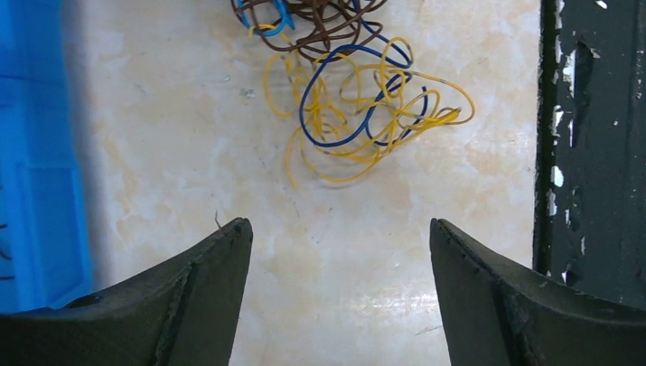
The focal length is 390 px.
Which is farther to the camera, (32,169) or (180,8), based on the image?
(180,8)

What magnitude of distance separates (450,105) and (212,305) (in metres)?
0.170

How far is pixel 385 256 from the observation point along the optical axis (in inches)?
9.18

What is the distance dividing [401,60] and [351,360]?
7.25 inches

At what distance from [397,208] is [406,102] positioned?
0.061 meters

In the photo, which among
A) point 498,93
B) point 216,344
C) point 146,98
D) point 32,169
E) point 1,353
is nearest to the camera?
point 1,353

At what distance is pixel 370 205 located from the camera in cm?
23.0

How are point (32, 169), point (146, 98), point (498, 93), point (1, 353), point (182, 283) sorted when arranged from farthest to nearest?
point (146, 98) → point (498, 93) → point (32, 169) → point (182, 283) → point (1, 353)

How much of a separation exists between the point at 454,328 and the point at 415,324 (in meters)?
0.131

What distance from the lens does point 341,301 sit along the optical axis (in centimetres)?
24.0

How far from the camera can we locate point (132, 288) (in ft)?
0.274

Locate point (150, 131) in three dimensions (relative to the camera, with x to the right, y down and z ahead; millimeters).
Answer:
(-103, -31, 237)

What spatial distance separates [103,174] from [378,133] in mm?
169

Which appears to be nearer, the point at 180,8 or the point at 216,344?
the point at 216,344

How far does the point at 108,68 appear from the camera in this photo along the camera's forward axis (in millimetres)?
234

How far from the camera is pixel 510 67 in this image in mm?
212

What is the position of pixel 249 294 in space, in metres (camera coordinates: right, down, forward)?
(-0.045, 0.069, 0.245)

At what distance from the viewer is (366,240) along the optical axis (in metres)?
0.233

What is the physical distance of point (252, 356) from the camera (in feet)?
0.821

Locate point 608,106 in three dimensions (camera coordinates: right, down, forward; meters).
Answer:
(0.158, -0.043, 0.207)

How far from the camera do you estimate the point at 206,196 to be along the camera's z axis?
0.239 meters

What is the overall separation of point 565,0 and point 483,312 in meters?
0.196

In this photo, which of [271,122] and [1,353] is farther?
[271,122]
